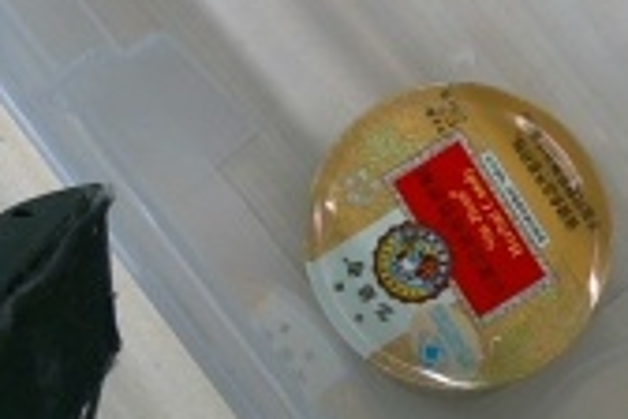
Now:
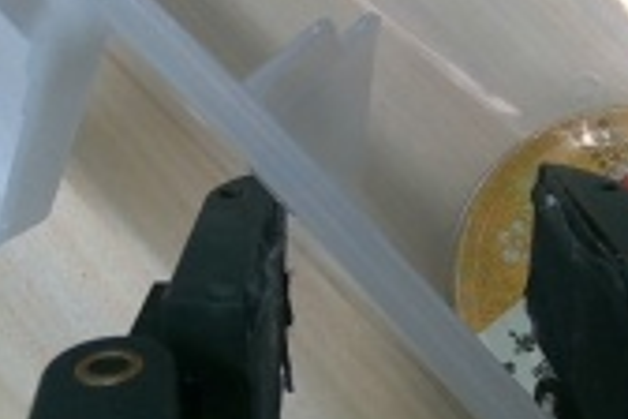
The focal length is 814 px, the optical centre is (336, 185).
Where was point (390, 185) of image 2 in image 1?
[300, 128]
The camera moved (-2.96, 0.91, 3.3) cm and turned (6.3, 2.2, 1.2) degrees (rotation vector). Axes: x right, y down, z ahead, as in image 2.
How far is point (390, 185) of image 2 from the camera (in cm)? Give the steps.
Same point in image 1: (300, 128)
Lens distortion: small
With the camera's turn undone = (300, 128) rotated by (-6.3, -2.2, -1.2) degrees = (268, 219)
Shift in x = 268 - 390 = -122 px
Pixels from centre = 268 - 336 = -68 px
Depth = (focal length * move right - pixels from centre * move ahead) / shift = (814 * (-2.96) - (-68) * 3.3) / (-122) = (-2409.44 - (-224.4)) / (-122) = -2185.04 / (-122) = 17.9 cm
